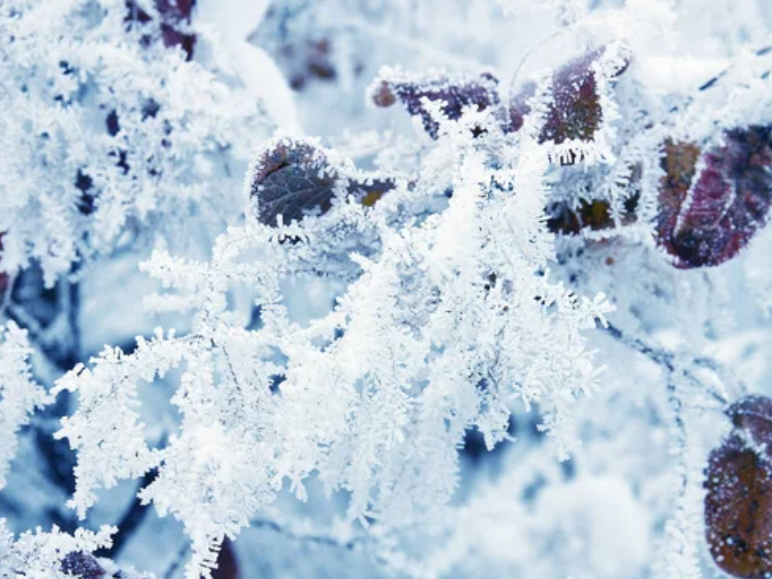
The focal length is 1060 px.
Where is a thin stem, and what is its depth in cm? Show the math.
Position in the image: (670, 360)
Endpoints: (605, 328), (727, 398)
Apparent size = sqrt((727 - 605)^2 + (398 - 328)^2) = 141 px
Real size: about 3.2 cm
Depth = focal length * real size / apparent size = 1060 * 3.2 / 141 = 24.1 cm
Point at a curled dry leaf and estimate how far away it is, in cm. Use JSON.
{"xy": [760, 489], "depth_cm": 22.7}
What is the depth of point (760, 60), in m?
0.220
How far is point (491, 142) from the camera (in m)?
0.201
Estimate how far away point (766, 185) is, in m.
0.214
